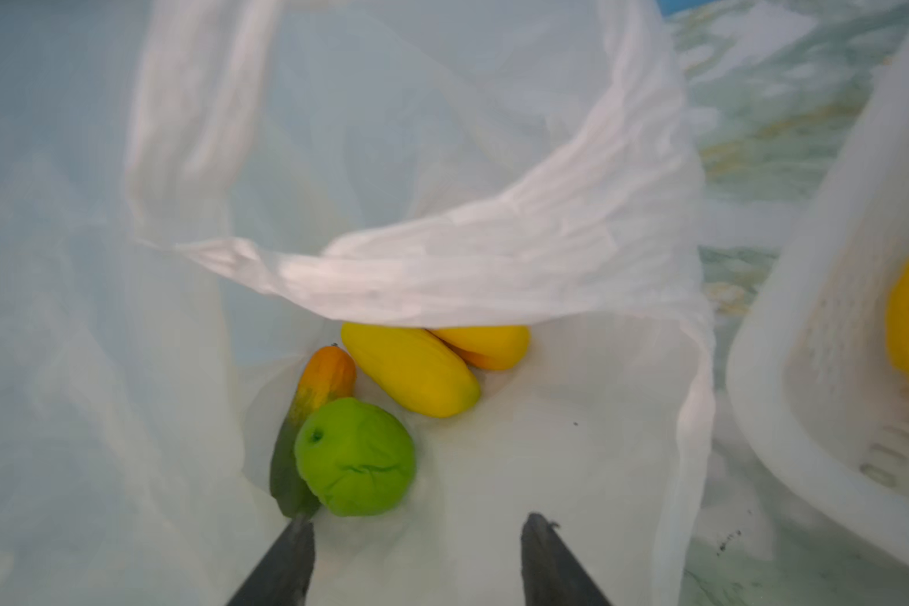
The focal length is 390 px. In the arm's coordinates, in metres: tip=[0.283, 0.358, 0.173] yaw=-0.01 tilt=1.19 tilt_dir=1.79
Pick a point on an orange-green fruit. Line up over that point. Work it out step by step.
Orange-green fruit: at (318, 391)
Spot straight below the gripper: (562, 586)
Error right in the picture: about -0.147 m
Error up in the picture: about 0.124 m
Picture right, in the arm's axes = (cos(yaw), sin(yaw)) = (cos(-0.01), sin(-0.01)) = (1.000, -0.010)
Picture up, in the arm's axes = (-sin(yaw), cos(yaw)) = (0.010, 1.000)
Move = error right * picture right + error up * picture up = -0.147 * (1.000, -0.010) + 0.124 * (0.010, 1.000) = (-0.146, 0.125) m
New position = tip + move = (0.283, 0.358) + (-0.146, 0.125) = (0.137, 0.483) m
Distance to move = sqrt((-0.146)^2 + 0.125^2) = 0.192 m
Lined up before the move (within 0.02 m)? 0.192 >= 0.02, so no
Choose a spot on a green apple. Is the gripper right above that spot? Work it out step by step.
Green apple: at (355, 464)
Spot straight below the gripper: (562, 586)
Error right in the picture: about -0.104 m
Error up in the picture: about 0.063 m
Picture right, in the arm's axes = (cos(yaw), sin(yaw)) = (cos(-0.01), sin(-0.01)) = (1.000, -0.010)
Picture up, in the arm's axes = (-sin(yaw), cos(yaw)) = (0.010, 1.000)
Move = error right * picture right + error up * picture up = -0.104 * (1.000, -0.010) + 0.063 * (0.010, 1.000) = (-0.103, 0.064) m
New position = tip + move = (0.283, 0.358) + (-0.103, 0.064) = (0.180, 0.422) m
Distance to move = sqrt((-0.103)^2 + 0.064^2) = 0.121 m
Lined up (within 0.02 m)? 0.121 >= 0.02, so no
